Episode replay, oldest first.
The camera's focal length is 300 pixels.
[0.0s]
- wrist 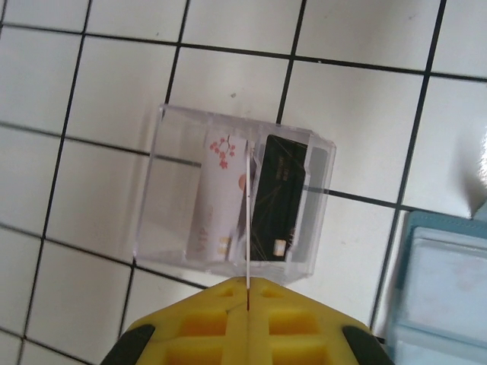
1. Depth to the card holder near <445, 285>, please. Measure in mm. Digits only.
203
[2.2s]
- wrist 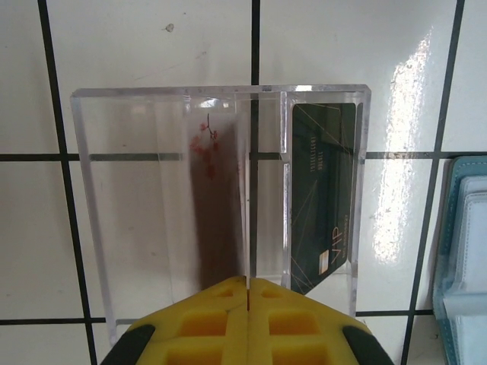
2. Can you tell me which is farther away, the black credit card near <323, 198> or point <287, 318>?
black credit card near <323, 198>
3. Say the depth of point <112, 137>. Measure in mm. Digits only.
155
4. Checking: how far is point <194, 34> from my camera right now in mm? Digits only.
145
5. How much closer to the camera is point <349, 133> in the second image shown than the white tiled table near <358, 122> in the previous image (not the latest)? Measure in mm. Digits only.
82
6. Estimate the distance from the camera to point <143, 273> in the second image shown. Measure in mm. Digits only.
174
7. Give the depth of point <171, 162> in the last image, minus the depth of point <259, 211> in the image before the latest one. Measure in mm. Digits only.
-36
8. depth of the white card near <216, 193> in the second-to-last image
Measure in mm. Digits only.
200
